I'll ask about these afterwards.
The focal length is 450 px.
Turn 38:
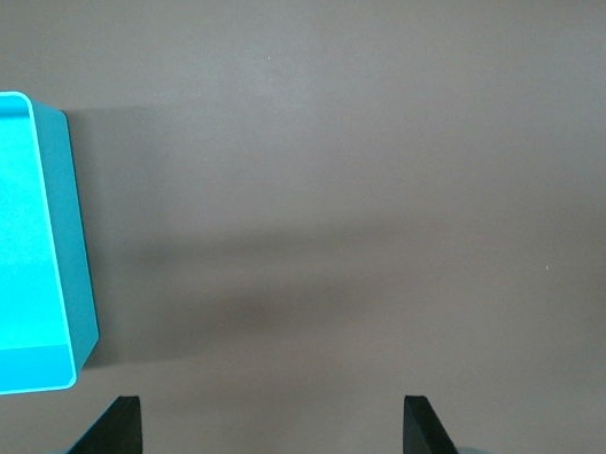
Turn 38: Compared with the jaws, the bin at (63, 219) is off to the left.
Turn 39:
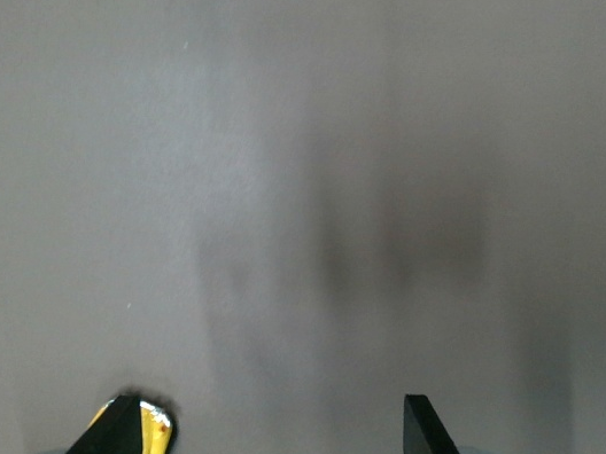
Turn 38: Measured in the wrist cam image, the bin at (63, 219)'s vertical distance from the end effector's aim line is 2.0 inches up.
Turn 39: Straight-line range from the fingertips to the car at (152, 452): 5.3 inches.
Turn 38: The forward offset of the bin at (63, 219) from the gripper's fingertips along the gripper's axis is 13.5 inches.
